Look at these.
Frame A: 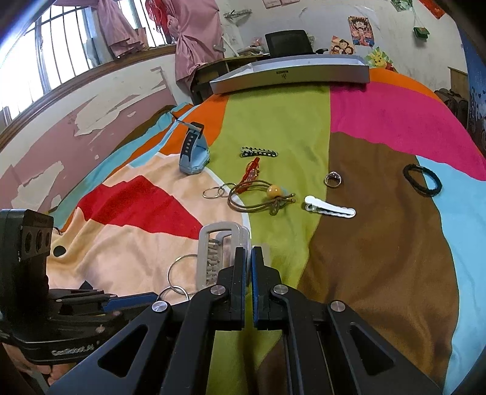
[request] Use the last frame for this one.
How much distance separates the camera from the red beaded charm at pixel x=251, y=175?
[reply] about 253 mm
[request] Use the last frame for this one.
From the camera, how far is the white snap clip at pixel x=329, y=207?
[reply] about 171 mm
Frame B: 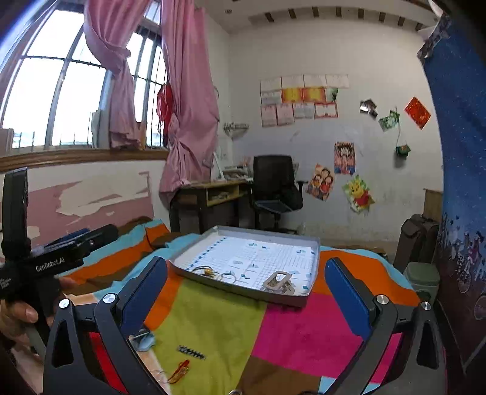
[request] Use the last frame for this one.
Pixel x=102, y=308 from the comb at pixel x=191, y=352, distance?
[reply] about 330 mm
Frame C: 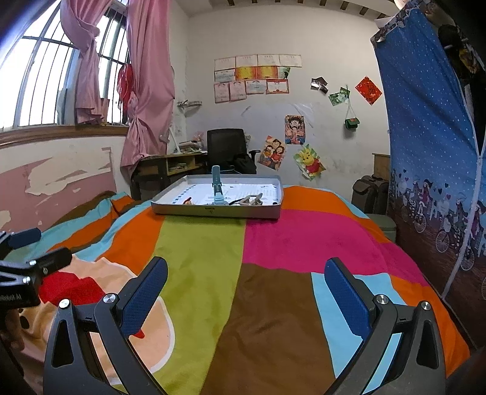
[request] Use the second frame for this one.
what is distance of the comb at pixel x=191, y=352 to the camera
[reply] about 268 mm
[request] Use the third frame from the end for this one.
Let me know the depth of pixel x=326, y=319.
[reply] about 61 mm
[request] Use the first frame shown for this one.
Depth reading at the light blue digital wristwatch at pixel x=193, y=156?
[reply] about 271 mm
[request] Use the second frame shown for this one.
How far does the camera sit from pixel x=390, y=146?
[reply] about 1550 mm
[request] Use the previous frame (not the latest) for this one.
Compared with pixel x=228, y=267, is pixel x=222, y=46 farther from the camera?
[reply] yes
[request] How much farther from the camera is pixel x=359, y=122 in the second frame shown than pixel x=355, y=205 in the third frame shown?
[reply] 367 mm
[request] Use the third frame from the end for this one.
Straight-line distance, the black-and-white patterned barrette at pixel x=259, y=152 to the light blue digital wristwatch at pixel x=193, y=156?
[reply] about 101 mm
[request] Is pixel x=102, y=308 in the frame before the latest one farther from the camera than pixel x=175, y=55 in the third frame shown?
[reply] no
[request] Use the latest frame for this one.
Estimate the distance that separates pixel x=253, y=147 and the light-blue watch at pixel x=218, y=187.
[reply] about 1881 mm
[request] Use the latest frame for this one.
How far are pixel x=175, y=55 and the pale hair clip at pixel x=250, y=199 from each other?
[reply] about 2500 mm
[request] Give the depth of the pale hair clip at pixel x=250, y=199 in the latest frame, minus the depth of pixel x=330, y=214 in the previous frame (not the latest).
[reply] -1542 mm
